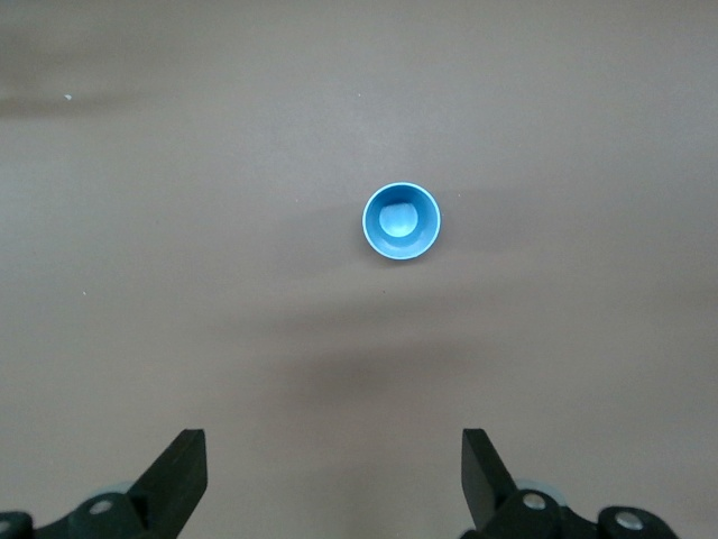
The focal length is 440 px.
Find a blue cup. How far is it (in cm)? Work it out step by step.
Location: (402, 218)
Edge pixels: (374, 248), (429, 193)
Size in pixels = √((429 − 374)² + (248 − 193)²) = 78 px
Actual size ≈ 9.4 cm
Distance from the camera = focal length × actual size ÷ size in pixels = 440 × 9.4 ÷ 78 = 53.0 cm
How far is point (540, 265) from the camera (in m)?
0.56
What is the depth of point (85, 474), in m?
0.62
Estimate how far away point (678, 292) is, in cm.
55.9
